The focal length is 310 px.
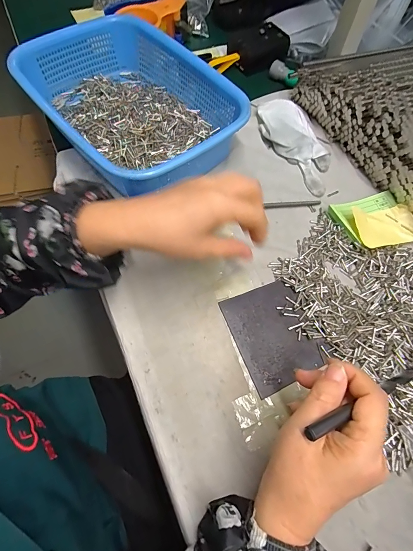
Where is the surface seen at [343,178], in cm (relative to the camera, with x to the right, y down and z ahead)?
(19.1, -13.5, 42.8)

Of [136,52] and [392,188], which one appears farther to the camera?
[136,52]

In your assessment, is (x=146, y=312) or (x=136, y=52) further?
(x=136, y=52)

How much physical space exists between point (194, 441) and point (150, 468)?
0.13 meters

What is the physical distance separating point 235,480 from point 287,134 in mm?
431

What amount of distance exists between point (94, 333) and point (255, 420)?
844mm

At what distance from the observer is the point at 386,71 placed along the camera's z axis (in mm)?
362

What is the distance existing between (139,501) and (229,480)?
0.499 feet

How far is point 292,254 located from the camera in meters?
0.37

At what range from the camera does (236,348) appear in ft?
1.04

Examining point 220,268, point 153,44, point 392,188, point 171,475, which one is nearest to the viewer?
point 171,475

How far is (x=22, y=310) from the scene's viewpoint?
0.93 meters

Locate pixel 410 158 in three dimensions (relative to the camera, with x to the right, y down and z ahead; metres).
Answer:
(0.242, -0.138, 0.364)

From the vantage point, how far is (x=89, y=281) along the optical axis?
274 mm

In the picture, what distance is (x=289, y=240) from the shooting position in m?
0.38

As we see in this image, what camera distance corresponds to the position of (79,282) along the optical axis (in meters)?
0.27

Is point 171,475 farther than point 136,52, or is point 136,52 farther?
point 136,52

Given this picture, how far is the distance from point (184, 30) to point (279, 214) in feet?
1.41

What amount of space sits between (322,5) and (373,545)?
772 millimetres

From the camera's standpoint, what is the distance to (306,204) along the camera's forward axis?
402mm

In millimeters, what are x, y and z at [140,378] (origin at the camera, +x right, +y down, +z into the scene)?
(-64, 99, 296)

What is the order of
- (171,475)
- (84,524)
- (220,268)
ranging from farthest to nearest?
(220,268) → (171,475) → (84,524)

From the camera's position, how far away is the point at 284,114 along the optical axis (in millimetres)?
460
